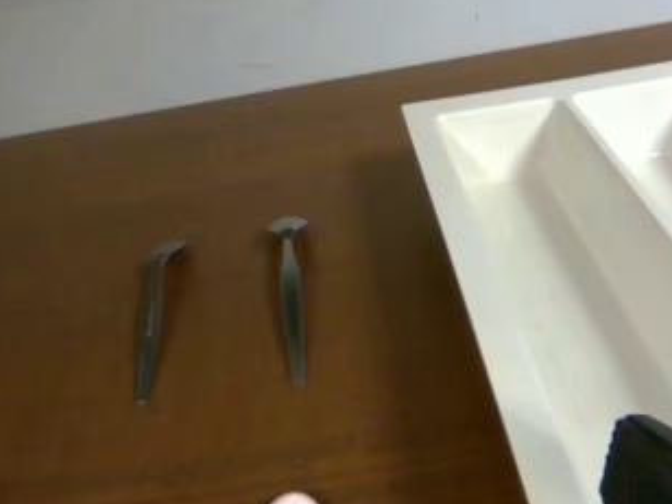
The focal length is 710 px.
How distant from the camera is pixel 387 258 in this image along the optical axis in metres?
0.395

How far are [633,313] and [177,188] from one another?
300 mm

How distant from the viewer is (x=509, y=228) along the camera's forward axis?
0.403 m

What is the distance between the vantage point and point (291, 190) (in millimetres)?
467

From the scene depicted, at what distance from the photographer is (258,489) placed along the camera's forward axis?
0.940 feet

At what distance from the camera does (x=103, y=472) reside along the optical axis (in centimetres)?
30.2

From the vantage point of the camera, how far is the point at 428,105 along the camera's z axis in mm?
437

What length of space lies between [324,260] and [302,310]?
41mm

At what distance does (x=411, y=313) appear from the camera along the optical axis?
0.359 metres

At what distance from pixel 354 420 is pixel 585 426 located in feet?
0.302

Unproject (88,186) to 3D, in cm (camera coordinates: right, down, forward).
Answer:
(-18.5, -4.9, 51.3)

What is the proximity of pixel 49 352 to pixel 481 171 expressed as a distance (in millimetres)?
270

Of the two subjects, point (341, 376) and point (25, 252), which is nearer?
point (341, 376)

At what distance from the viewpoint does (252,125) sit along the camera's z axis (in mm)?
556

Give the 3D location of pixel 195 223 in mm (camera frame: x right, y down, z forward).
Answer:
(-91, -18, 451)

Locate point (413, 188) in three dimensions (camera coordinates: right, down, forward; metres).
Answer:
(0.048, -0.040, 0.449)

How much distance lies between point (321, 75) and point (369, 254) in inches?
10.16

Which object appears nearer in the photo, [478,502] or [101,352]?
[478,502]

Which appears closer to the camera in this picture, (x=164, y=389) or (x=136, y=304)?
(x=164, y=389)

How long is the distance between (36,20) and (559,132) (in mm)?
422

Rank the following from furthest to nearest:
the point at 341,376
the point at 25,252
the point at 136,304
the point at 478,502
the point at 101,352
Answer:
the point at 25,252
the point at 136,304
the point at 101,352
the point at 341,376
the point at 478,502

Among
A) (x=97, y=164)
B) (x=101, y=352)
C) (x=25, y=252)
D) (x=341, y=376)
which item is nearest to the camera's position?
(x=341, y=376)

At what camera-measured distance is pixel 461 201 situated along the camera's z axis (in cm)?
34.1
